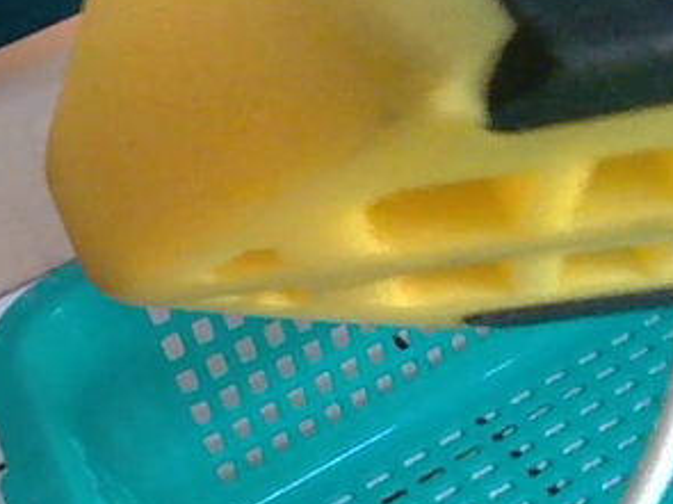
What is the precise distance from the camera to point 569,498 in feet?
0.974

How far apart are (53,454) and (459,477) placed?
15.0 centimetres

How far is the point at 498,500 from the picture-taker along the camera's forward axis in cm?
29.9

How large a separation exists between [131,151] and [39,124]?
345 mm

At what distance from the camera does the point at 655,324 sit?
1.140 ft

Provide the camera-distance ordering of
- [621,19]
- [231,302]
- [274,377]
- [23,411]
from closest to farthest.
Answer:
1. [621,19]
2. [231,302]
3. [23,411]
4. [274,377]

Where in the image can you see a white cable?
(642, 502)

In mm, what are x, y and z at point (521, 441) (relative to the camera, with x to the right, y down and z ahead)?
(62, 65, 315)

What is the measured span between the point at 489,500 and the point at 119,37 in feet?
0.869

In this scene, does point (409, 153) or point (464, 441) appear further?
point (464, 441)

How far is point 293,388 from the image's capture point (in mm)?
300

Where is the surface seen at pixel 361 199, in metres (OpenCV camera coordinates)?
(0.001, -0.003, 0.054)

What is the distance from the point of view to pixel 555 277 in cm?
7.6

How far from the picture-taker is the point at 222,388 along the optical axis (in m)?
0.285

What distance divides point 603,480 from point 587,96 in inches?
10.92

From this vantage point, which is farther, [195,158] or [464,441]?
[464,441]

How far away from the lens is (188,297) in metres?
0.067

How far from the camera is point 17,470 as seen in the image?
0.203 m
